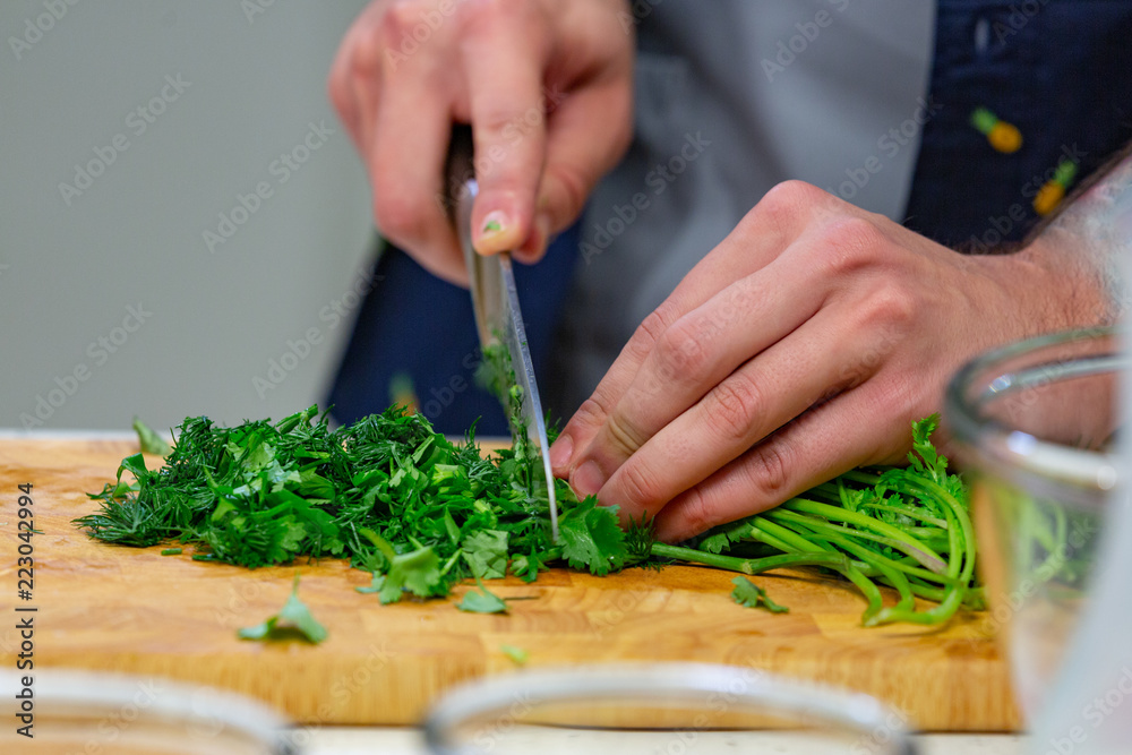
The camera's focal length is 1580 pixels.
> I'm curious how long the herb bunch at 504,514 is.
A) 40.8cm
B) 11.4cm
C) 17.4cm
D) 26.6cm
D)
> What's nearer the camera in this picture, the herb bunch at 504,514 or the knife?
A) the herb bunch
B) the knife
A)
